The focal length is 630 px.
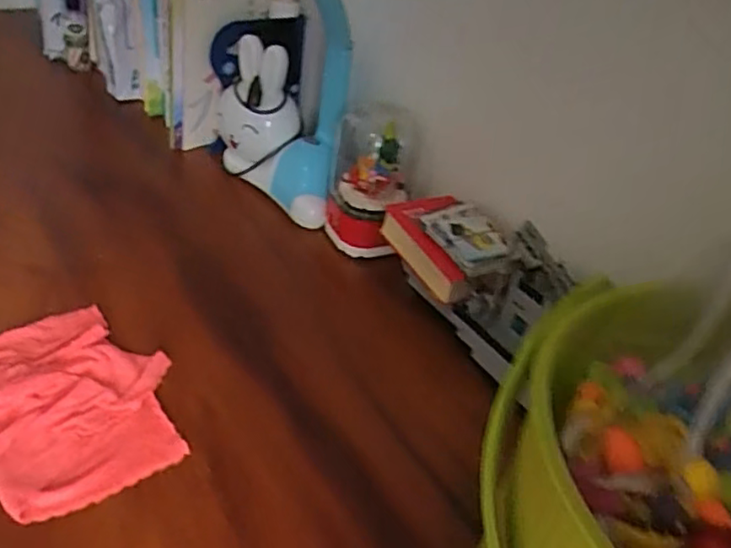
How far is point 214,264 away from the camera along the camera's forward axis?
0.816 metres

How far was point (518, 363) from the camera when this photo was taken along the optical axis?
0.347 meters

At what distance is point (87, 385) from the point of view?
1.837ft

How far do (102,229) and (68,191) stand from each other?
0.102 meters

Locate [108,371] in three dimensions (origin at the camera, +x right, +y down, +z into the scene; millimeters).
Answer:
(-237, 90, 578)

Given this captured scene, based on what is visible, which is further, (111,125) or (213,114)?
(111,125)

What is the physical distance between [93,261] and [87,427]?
14.37 inches

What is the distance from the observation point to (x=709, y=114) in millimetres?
802

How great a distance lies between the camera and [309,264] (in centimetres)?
79.1

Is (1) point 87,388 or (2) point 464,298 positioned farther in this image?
(2) point 464,298

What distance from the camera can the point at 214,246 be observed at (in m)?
0.845

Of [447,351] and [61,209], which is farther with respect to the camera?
[61,209]

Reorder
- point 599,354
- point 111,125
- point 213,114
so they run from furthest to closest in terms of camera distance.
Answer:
point 111,125, point 213,114, point 599,354

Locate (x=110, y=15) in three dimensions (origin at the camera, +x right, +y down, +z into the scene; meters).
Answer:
(-0.422, -0.428, 1.040)

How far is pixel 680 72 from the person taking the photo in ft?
2.374

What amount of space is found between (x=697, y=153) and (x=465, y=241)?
42.1 centimetres

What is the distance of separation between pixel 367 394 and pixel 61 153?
2.552 ft

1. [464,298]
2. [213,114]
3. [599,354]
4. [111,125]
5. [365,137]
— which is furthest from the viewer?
[111,125]

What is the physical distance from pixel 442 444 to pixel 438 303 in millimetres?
165

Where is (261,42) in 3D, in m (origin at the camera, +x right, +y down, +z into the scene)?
(-0.139, -0.309, 0.842)

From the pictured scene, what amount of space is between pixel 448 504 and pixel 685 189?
0.627m

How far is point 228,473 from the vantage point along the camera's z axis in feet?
1.710

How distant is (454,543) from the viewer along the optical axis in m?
0.487
